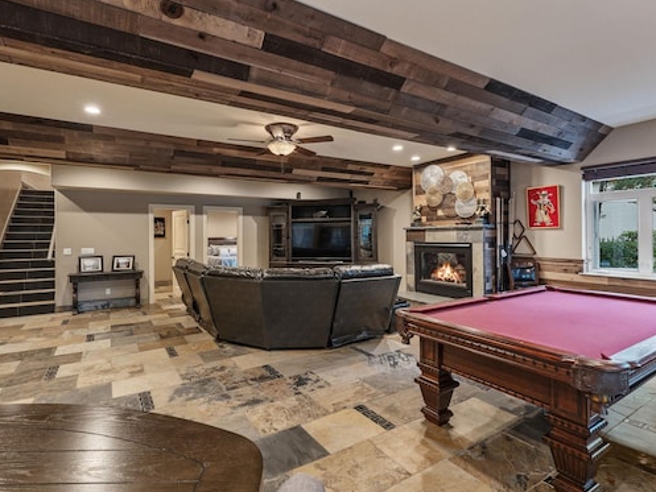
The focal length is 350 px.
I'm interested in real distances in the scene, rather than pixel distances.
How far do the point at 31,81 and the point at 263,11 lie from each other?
2.25 metres

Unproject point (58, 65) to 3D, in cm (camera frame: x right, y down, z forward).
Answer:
(-169, -114, 206)

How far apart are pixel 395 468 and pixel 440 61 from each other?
2.84 meters

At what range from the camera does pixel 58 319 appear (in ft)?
18.2

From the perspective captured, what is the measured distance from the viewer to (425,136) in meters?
3.77

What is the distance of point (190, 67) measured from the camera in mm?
2127

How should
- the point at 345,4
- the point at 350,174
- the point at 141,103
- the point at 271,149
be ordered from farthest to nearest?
the point at 350,174, the point at 271,149, the point at 141,103, the point at 345,4

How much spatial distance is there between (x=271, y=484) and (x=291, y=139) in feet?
11.0

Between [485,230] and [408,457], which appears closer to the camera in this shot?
[408,457]

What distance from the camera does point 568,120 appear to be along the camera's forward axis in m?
4.27

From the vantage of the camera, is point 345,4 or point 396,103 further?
point 396,103

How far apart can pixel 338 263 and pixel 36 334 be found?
559cm

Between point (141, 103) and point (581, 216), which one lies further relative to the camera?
point (581, 216)

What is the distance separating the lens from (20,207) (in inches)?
307

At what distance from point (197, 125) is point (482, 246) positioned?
4450 millimetres

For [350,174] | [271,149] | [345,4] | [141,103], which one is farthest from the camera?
[350,174]

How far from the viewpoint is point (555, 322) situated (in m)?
2.60

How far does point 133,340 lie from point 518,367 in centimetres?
438

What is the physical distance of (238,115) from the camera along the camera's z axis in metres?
3.75

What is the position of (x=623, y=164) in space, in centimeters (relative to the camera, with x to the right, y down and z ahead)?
(379, -107, 484)

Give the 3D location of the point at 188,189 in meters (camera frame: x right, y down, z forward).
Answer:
(-2.71, -1.10, 6.59)

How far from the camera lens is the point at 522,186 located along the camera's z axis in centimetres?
585

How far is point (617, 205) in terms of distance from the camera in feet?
16.8
